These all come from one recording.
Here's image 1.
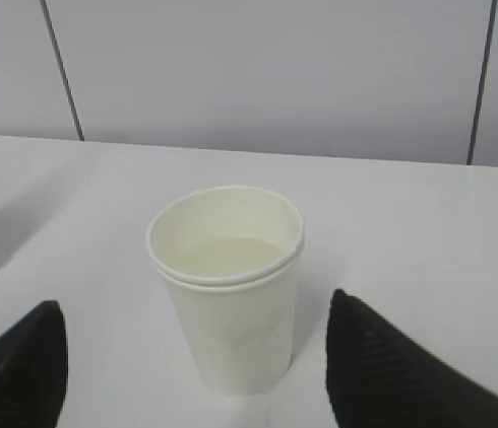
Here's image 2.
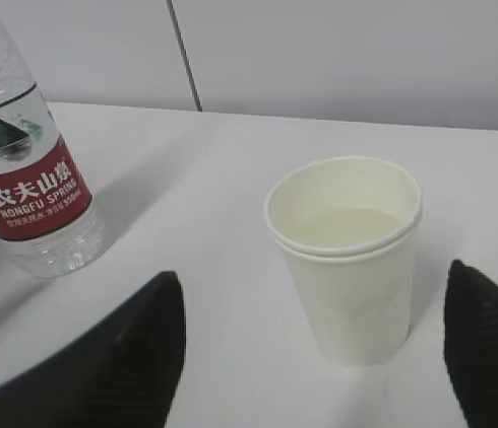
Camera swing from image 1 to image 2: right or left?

Left.

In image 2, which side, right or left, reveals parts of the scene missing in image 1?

Left.

